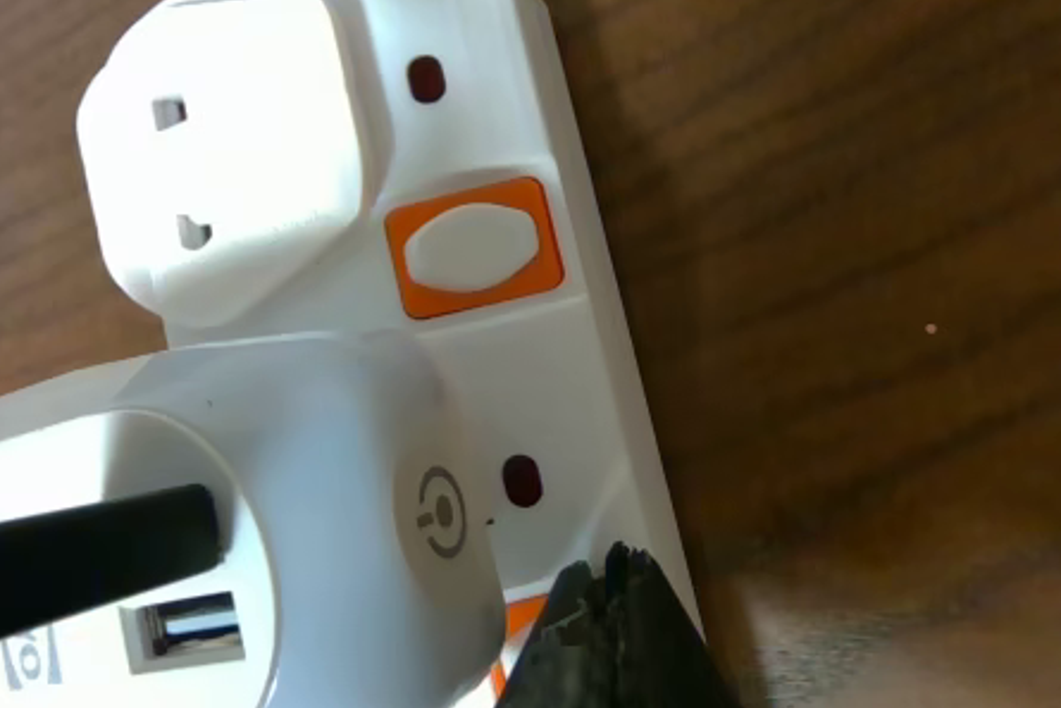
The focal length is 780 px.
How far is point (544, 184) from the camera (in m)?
0.104
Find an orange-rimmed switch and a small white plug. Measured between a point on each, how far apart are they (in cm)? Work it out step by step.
Orange-rimmed switch: pixel (473, 239), depth ≈ 10.3 cm
Small white plug: pixel (218, 110), depth ≈ 10.9 cm
Difference across the image ≈ 4.2 cm
Depth difference = 10.9 - 10.3 = 0.6 cm
Total distance = sqrt(difference across the image^2 + depth difference^2) = sqrt(4.2^2 + 0.6^2) = 4.2 cm
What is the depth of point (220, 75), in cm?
10.8
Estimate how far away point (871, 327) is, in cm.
10.9
